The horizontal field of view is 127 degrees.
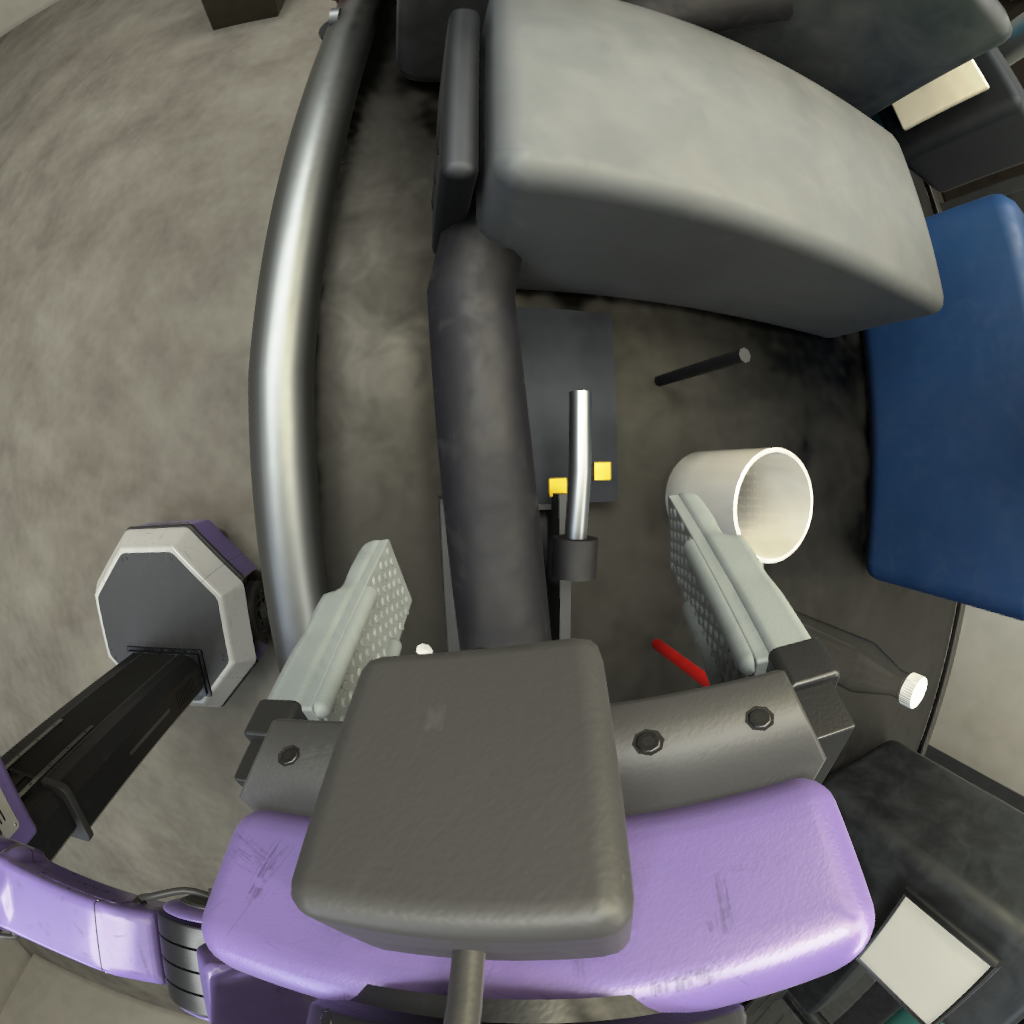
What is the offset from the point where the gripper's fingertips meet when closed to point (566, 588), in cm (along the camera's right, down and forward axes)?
(4.1, 5.3, 24.3)

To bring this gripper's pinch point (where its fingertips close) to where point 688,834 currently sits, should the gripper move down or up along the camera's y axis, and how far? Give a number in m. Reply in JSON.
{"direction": "down", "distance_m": 0.027}

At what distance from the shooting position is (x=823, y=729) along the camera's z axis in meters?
0.06

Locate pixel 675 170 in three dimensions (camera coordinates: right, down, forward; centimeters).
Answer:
(10.3, -21.5, 22.3)

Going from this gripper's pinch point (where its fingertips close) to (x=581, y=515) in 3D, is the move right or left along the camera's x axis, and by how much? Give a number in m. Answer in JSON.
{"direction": "right", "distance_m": 0.044}

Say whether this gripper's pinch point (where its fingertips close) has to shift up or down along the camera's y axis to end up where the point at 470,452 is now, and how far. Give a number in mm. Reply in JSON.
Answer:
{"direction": "up", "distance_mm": 53}

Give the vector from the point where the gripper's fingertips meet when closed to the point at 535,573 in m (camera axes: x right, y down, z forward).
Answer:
(0.009, 0.028, 0.157)

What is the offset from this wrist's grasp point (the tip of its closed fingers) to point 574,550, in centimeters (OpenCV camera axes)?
(3.9, 1.4, 17.5)

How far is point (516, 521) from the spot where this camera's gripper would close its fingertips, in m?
0.15

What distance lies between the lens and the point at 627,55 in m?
0.21

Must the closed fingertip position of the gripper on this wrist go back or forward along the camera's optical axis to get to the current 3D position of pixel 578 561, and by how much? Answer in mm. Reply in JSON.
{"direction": "forward", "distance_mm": 176}

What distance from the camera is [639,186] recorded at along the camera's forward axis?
0.737 ft

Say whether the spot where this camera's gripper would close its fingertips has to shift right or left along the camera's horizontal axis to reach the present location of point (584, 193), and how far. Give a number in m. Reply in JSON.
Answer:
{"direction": "right", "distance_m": 0.037}

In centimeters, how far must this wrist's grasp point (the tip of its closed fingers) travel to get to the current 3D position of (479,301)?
21.9

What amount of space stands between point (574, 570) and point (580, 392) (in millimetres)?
131

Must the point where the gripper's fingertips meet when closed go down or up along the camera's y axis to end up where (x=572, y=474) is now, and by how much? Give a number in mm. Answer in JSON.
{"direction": "up", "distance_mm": 41}

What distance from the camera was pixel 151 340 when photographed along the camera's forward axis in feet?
3.38

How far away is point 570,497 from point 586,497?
1.2 cm

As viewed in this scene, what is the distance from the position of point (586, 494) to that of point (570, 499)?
0.01 metres

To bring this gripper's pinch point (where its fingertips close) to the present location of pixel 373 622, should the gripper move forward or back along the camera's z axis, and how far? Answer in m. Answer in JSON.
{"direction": "back", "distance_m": 0.026}
